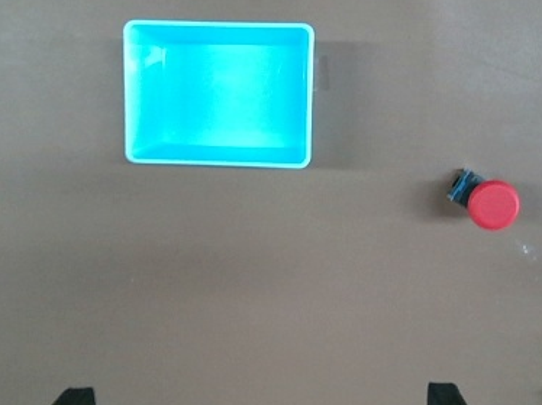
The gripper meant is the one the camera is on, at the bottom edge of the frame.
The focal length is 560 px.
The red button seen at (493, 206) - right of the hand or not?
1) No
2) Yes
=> 2
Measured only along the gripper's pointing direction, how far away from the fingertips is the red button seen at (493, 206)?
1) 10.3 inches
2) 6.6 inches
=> 1
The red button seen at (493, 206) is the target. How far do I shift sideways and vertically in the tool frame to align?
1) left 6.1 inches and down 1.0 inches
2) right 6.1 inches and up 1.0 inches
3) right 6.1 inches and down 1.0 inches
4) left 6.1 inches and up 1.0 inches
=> 2
